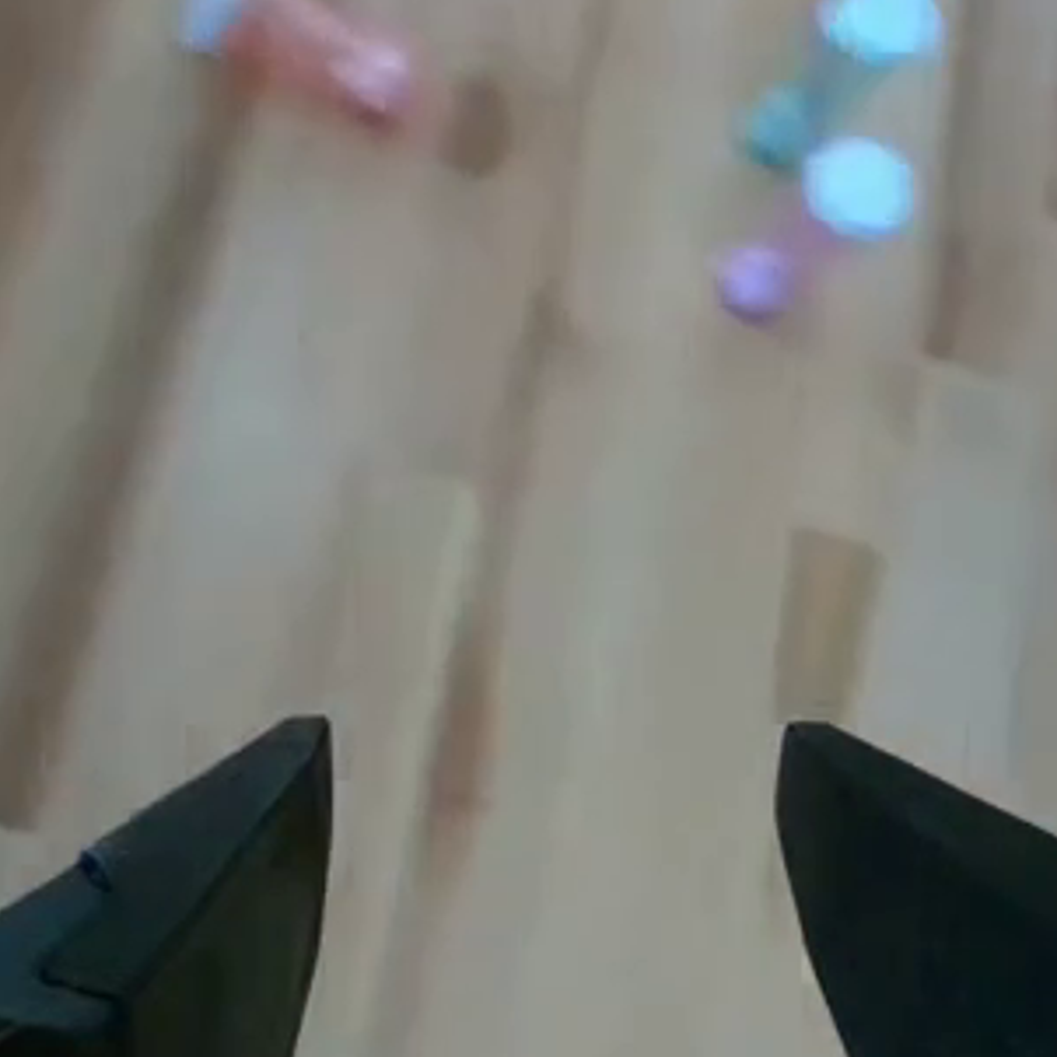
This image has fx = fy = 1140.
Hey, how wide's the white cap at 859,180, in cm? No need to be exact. It's about 3 centimetres across.
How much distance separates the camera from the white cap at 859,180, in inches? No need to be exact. I'd say 11 inches.
